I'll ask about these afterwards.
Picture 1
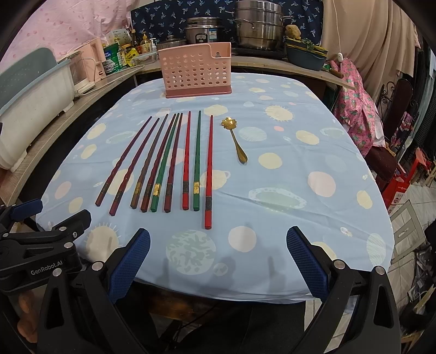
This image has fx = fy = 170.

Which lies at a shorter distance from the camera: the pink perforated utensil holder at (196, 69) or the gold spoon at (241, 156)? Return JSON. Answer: {"answer": "gold spoon"}
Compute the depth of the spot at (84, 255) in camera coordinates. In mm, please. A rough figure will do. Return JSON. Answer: {"answer_mm": 159}
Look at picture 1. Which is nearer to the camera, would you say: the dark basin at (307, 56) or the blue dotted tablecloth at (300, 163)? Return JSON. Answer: {"answer": "blue dotted tablecloth"}
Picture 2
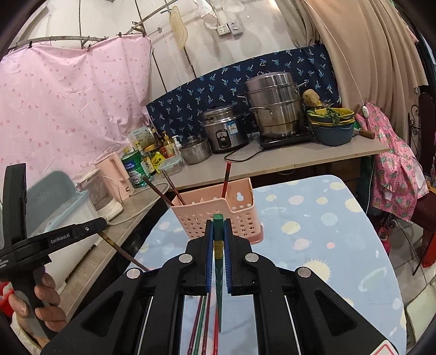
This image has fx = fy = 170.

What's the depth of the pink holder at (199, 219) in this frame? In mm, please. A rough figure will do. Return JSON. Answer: {"answer_mm": 368}
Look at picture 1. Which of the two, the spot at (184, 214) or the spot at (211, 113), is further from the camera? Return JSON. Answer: {"answer": "spot at (211, 113)"}
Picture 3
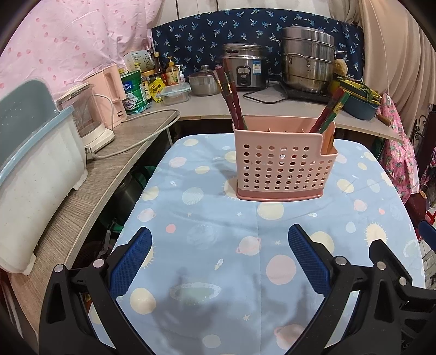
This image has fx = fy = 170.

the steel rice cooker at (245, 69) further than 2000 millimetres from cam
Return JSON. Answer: {"answer": false}
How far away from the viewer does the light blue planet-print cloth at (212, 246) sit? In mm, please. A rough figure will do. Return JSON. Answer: {"answer_mm": 256}
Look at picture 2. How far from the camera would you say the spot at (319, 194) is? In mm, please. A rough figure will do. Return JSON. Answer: {"answer_mm": 439}
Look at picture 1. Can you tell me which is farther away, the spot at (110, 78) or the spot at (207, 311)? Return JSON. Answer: {"answer": "spot at (110, 78)"}
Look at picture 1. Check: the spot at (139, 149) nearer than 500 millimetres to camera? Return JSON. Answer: {"answer": true}
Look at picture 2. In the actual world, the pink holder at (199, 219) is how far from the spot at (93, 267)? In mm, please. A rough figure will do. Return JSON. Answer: {"answer_mm": 382}
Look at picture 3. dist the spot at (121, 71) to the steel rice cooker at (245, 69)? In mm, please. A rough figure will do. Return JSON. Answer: {"answer_mm": 660}
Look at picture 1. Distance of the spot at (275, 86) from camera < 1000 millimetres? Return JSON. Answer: {"answer": true}
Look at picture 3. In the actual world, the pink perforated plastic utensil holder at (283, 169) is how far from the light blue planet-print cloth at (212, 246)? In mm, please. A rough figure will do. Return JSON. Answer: {"answer_mm": 170}
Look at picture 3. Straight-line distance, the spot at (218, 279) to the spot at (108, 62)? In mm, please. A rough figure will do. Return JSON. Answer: {"answer_mm": 970}
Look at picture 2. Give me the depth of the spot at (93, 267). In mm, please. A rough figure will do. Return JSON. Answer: {"answer_mm": 362}
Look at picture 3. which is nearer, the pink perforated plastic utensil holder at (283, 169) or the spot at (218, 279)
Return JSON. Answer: {"answer": "spot at (218, 279)"}
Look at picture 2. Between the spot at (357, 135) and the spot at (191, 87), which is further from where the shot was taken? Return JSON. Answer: {"answer": "spot at (191, 87)"}
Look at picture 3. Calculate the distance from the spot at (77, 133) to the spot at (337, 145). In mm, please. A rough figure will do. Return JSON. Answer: {"answer_mm": 720}
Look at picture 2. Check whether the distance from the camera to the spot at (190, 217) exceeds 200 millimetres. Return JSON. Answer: {"answer": true}
